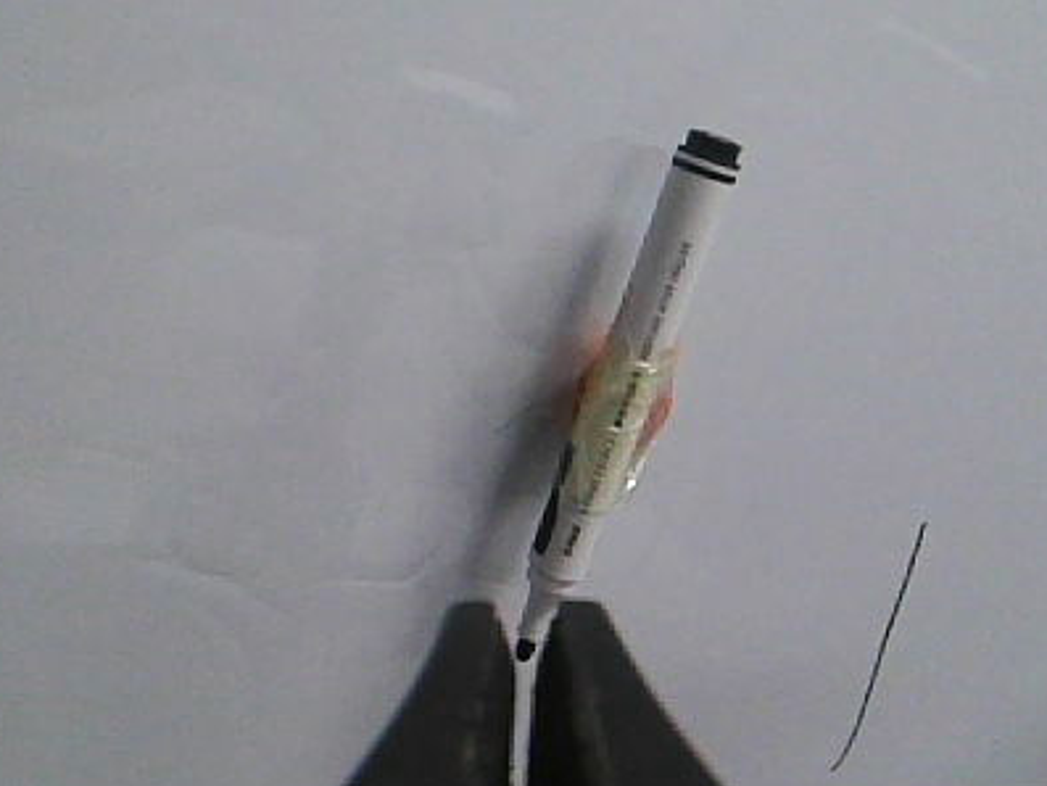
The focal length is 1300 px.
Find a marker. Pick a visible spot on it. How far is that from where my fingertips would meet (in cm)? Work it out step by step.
Where the fingertips would meet: at (527, 694), depth ~ 11.6 cm
Marker: at (602, 454), depth ~ 31.0 cm
Forward = object depth - fingertip depth = 31.0 - 11.6 = 19.4 cm
Right of the fingertips ~ 1.7 cm
Down from the fingertips ~ -0.2 cm
Distance = sqrt(forward**2 + right**2 + down**2) = sqrt(19.4**2 + 1.7**2 + (-0.2)**2) = 19.5 cm
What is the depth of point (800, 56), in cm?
30.6
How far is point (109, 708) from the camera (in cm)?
28.7
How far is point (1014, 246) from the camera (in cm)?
36.3
